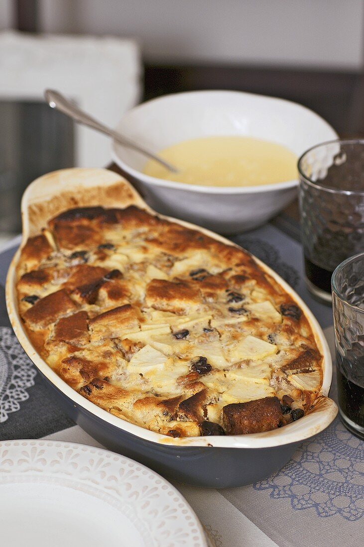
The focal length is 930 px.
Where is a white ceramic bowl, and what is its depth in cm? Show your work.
Location: (217, 122)
Endpoints: (114, 158), (335, 136)
Size in pixels = sqrt((335 - 114)^2 + (158 - 136)^2) = 222 px
Actual size ≈ 21.1 cm
Depth = focal length * actual size / size in pixels = 930 * 21.1 / 222 = 88.4 cm
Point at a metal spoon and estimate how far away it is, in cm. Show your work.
Location: (97, 125)
Endpoints: (44, 93), (177, 171)
Size in pixels = sqrt((177 - 44)^2 + (171 - 93)^2) = 154 px
Actual size ≈ 13.7 cm
Depth = focal length * actual size / size in pixels = 930 * 13.7 / 154 = 82.7 cm
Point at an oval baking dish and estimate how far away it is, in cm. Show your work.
Location: (132, 436)
Endpoints: (25, 193), (252, 480)
Size in pixels = sqrt((252 - 25)^2 + (480 - 193)^2) = 366 px
Actual size ≈ 22.5 cm
Depth = focal length * actual size / size in pixels = 930 * 22.5 / 366 = 57.2 cm
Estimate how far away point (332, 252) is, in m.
0.73
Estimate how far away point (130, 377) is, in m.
0.60
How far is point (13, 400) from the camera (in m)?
0.65
